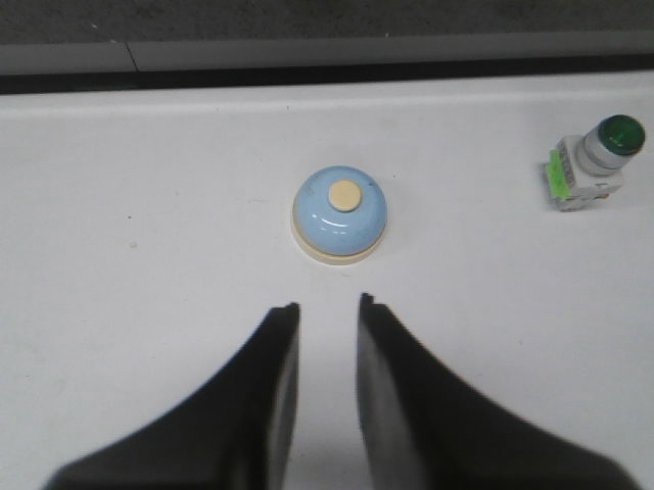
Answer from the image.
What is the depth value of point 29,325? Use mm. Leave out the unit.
304

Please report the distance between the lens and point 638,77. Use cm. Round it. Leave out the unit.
40

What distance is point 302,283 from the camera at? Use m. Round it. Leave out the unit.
0.33

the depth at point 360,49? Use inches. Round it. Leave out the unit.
14

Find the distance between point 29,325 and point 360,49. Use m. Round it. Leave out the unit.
0.28

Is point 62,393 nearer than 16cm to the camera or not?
no

